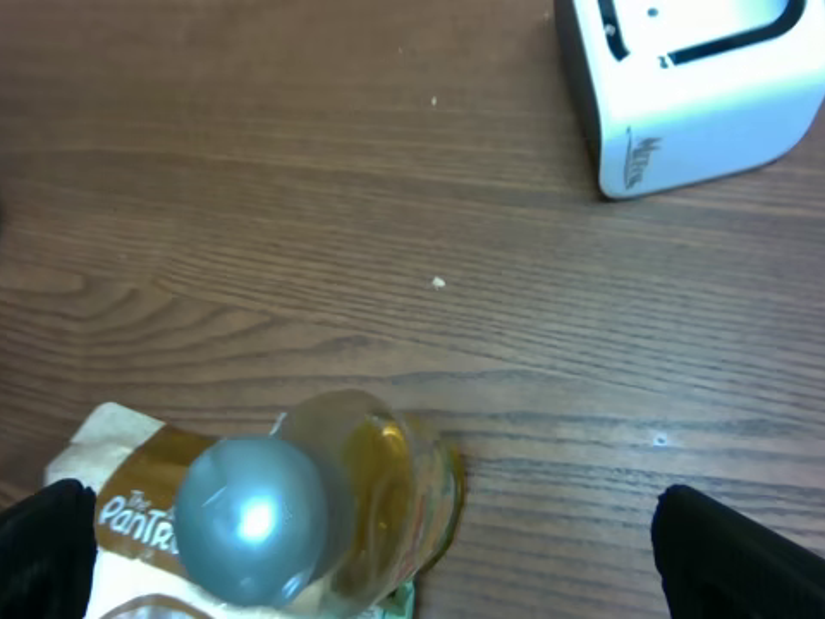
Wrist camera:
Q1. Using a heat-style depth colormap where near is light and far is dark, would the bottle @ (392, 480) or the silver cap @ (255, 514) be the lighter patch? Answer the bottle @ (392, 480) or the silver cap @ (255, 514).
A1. The silver cap.

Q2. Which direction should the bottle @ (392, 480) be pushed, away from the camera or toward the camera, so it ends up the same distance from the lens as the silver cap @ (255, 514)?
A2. Toward the camera.

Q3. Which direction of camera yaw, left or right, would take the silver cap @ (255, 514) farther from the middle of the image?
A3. Right.

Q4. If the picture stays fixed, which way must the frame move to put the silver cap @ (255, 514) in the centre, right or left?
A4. Left.

